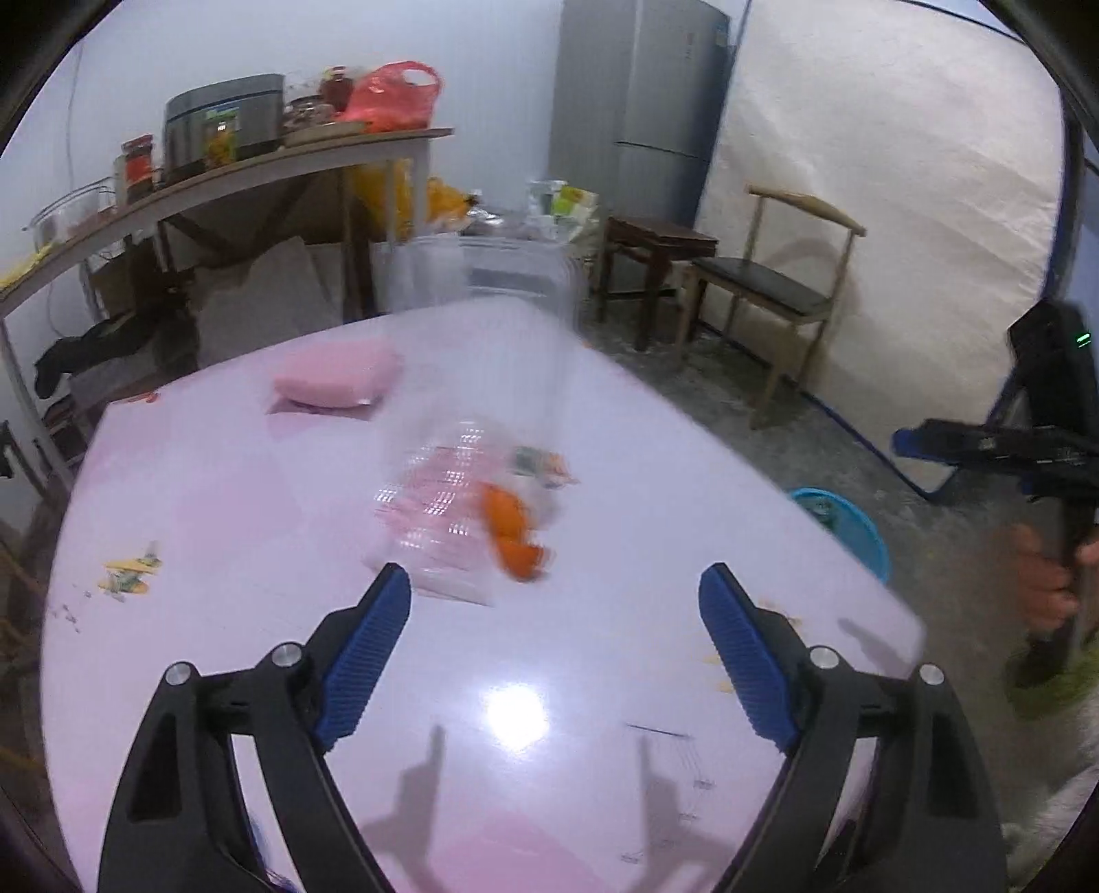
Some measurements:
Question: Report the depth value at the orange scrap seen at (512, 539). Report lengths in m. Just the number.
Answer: 0.225

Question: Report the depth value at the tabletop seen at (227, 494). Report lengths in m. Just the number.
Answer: 0.241

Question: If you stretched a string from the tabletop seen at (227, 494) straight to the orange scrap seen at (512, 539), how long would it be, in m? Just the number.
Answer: 0.216

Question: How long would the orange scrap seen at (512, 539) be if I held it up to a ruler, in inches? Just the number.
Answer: 2.3

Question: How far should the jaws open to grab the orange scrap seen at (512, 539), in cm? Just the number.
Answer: 2.4

